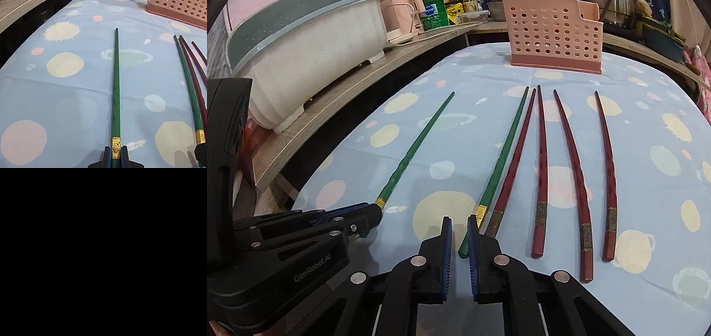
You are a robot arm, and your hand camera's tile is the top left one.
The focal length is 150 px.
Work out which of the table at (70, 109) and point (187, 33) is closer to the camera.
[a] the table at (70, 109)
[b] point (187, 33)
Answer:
[a]
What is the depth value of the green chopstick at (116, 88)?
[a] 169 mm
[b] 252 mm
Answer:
[a]
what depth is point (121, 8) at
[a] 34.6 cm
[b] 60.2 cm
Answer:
[a]
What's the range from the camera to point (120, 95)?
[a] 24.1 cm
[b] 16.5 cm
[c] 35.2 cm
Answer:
[b]
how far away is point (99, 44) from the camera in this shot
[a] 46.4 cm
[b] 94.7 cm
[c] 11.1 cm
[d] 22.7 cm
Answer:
[d]
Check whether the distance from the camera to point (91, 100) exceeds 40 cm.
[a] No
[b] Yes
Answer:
[a]
